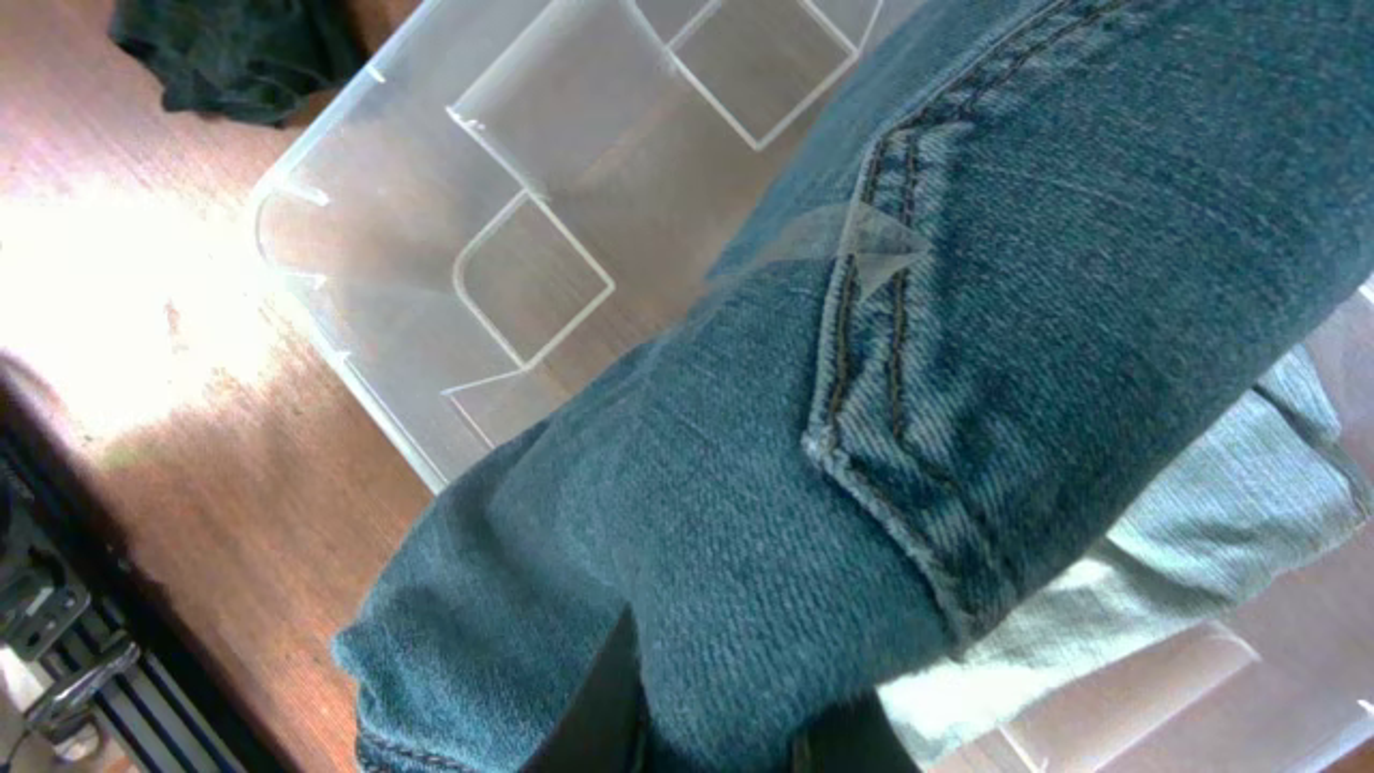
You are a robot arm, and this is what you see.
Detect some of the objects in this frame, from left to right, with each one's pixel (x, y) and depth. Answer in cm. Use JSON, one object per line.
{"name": "black cloth", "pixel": [245, 61], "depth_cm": 37.7}
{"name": "clear plastic bin", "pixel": [509, 198], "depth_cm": 39.1}

